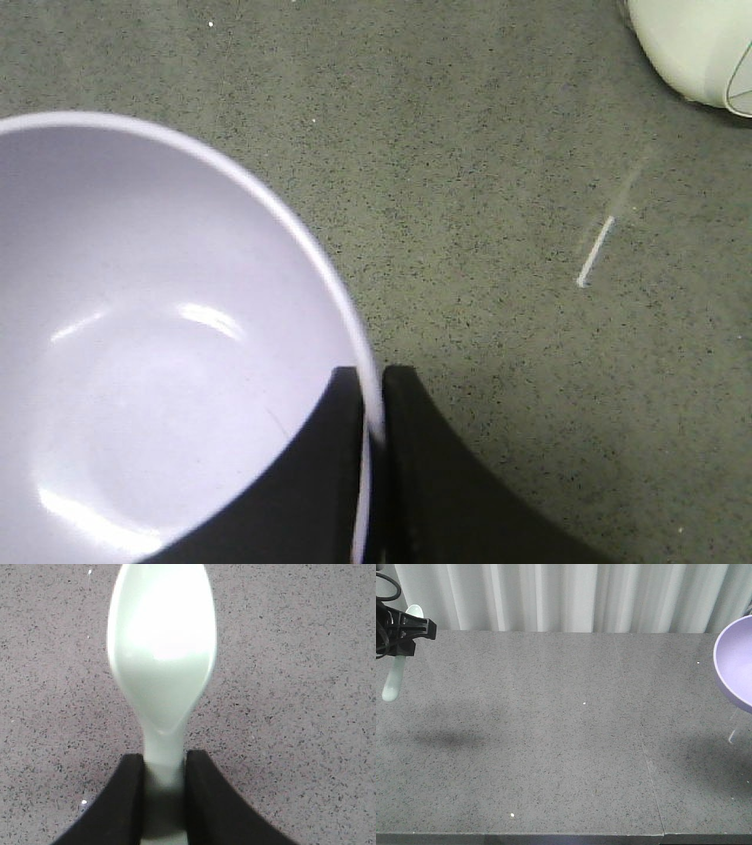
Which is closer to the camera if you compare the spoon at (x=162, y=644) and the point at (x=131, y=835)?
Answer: The point at (x=131, y=835).
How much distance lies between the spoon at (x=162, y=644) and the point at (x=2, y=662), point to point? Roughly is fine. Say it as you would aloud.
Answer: Three hundred five millimetres.
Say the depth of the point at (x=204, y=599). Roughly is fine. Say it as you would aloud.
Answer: One hundred eleven millimetres.
